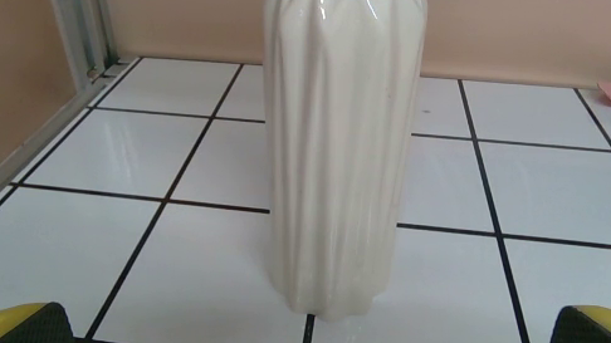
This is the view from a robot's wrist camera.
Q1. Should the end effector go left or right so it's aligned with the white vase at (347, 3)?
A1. Hmm, right.

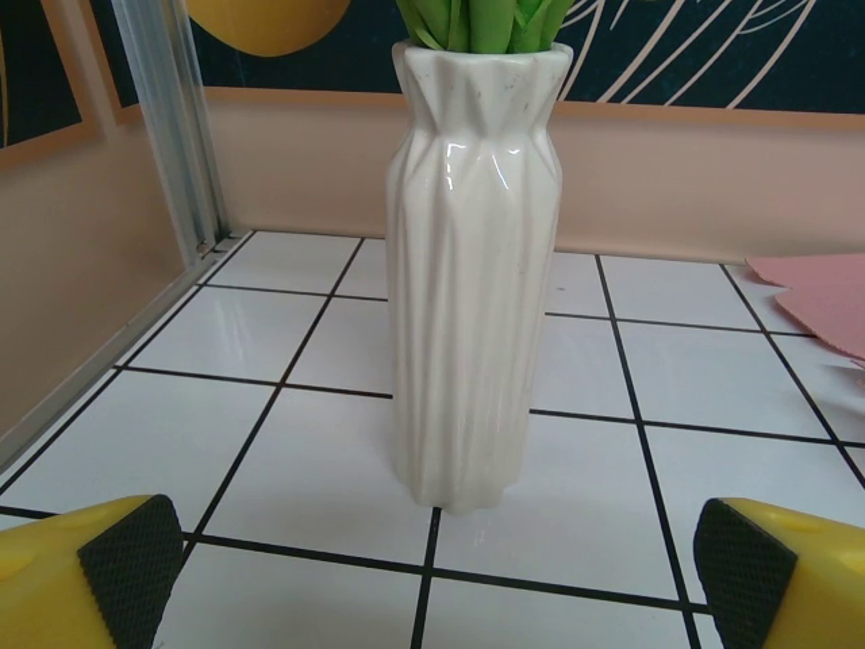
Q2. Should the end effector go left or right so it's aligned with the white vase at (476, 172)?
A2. Hmm, right.

